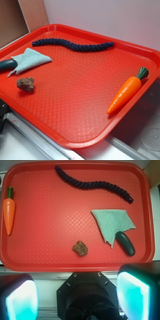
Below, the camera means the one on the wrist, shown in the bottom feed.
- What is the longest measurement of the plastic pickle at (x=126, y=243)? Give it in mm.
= 71
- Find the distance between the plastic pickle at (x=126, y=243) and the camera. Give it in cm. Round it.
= 27
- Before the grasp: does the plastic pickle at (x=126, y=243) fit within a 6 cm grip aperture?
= Yes
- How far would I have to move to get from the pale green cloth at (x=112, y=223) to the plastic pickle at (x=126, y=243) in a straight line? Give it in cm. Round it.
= 6
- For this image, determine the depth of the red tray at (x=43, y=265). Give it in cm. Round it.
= 28
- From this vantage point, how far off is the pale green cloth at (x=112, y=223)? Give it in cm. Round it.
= 29
